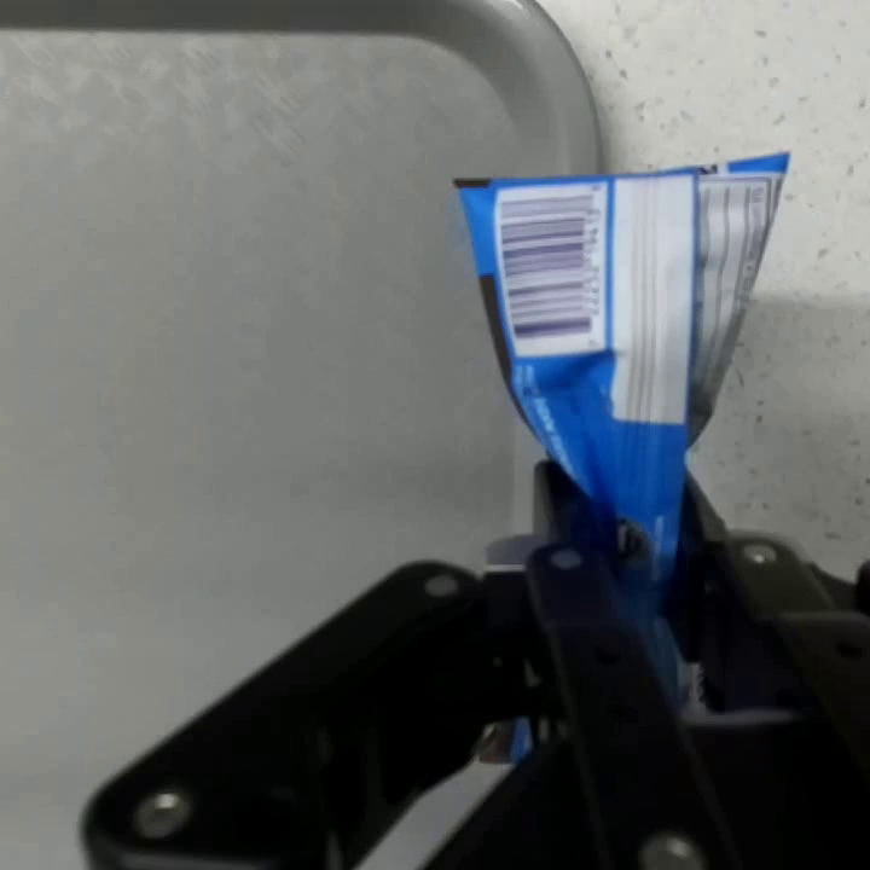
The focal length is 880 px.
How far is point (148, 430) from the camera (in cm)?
27.5
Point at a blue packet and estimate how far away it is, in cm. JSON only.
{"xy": [619, 255], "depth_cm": 13.8}
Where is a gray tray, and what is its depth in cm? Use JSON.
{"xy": [92, 406], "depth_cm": 27.3}
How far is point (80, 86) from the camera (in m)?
0.25
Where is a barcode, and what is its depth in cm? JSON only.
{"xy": [549, 215], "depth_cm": 14.0}
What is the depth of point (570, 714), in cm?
8.6
